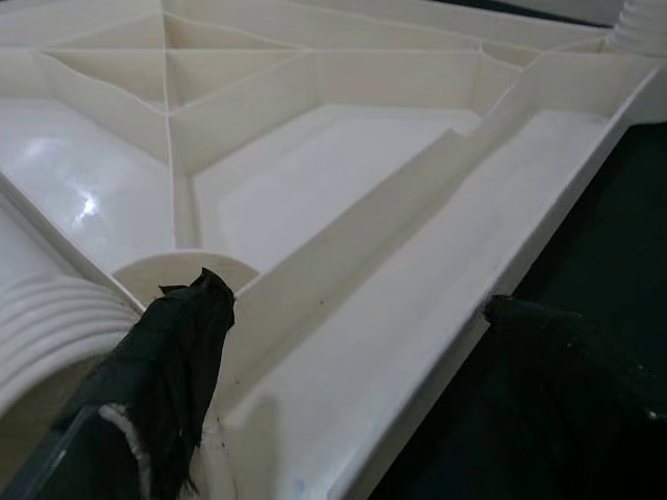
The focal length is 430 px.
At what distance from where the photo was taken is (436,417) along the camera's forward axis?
116mm

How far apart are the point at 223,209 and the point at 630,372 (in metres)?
0.159

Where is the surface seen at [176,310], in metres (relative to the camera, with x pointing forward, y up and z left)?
(0.076, -0.011, 0.028)

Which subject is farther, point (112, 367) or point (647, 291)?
point (647, 291)

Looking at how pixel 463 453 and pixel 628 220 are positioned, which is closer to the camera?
pixel 463 453

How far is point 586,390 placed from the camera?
0.066 meters

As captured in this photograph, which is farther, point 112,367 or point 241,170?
point 241,170

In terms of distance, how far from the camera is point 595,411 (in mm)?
64

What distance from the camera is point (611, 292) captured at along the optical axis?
146 mm

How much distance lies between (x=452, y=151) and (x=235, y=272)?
0.355 ft

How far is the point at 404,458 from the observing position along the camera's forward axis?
0.359 ft

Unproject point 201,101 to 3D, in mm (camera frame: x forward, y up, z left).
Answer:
(212, 75, 65)

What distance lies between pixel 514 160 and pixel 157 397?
0.180 m

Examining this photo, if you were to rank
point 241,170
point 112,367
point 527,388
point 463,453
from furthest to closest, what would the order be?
point 241,170 → point 463,453 → point 527,388 → point 112,367

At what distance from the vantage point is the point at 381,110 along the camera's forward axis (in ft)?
0.809

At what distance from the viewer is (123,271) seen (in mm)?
120

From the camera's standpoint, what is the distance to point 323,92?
0.255m

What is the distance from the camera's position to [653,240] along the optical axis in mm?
161

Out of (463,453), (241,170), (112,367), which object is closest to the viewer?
(112,367)

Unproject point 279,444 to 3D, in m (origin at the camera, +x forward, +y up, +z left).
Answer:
(0.108, -0.050, 0.013)

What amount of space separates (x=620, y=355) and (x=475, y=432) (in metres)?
0.056

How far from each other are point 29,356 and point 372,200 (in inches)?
4.28

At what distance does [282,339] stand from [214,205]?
0.084m
